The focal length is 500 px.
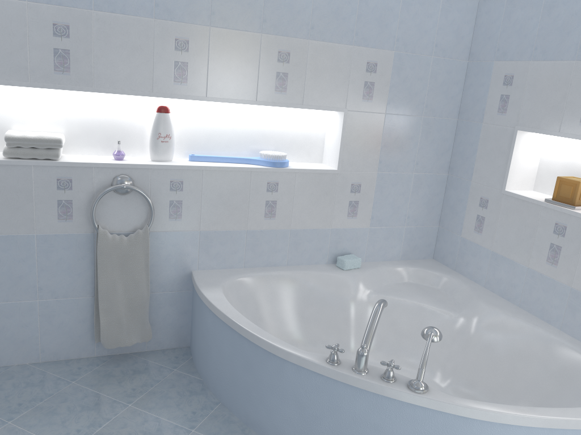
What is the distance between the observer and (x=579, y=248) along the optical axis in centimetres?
227

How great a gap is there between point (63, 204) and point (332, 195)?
1.38 metres

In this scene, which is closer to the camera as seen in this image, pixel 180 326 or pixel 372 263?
pixel 180 326

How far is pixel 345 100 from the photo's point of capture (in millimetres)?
2697

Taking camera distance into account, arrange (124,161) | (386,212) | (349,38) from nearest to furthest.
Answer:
(124,161), (349,38), (386,212)

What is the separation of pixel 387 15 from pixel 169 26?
1.14 metres

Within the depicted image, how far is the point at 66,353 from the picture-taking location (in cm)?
252

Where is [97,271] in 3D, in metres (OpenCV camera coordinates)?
(-0.92, 0.26, 2.40)

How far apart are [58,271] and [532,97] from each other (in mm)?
2462

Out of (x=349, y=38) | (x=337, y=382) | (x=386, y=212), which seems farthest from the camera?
(x=386, y=212)

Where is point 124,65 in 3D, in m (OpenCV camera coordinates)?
(-0.74, -0.68, 2.26)

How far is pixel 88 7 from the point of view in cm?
214

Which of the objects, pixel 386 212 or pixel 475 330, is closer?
pixel 475 330

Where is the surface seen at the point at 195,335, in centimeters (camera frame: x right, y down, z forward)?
(-49, 61, 257)

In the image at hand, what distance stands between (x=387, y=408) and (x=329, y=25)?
1828 millimetres

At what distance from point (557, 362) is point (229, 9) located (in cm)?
220

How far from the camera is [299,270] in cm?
280

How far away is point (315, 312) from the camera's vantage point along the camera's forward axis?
2765 mm

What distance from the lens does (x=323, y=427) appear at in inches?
76.3

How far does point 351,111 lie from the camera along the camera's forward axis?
2.73 meters

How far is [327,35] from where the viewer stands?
2561mm

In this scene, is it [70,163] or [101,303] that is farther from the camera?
[101,303]

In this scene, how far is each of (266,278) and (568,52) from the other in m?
1.82
